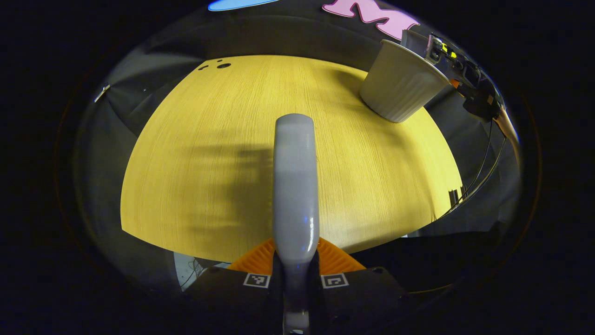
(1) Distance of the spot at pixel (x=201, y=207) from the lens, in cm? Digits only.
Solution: 18.9
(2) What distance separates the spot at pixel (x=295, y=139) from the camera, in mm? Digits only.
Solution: 129
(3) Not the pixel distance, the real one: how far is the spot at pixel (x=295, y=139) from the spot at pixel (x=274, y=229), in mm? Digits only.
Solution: 88
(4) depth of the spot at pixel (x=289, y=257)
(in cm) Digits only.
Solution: 9.5
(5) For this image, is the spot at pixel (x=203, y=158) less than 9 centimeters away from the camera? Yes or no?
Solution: no
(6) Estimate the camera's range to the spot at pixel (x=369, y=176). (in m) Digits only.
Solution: 0.256
